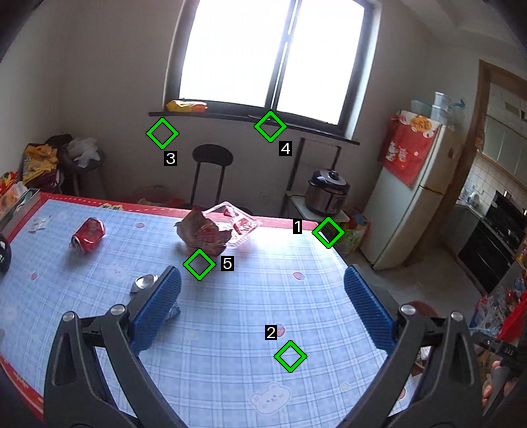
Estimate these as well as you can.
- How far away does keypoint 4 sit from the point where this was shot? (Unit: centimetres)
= 126.4
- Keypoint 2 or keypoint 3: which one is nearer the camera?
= keypoint 2
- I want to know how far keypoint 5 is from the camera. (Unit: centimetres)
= 43.8
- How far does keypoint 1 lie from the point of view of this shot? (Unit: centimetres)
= 158.2
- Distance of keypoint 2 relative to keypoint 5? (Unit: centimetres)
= 28.1
